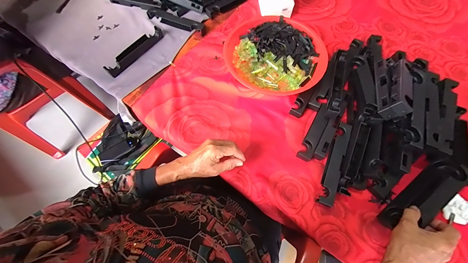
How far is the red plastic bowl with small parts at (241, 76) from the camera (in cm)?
52.5
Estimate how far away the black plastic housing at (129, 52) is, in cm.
56.0
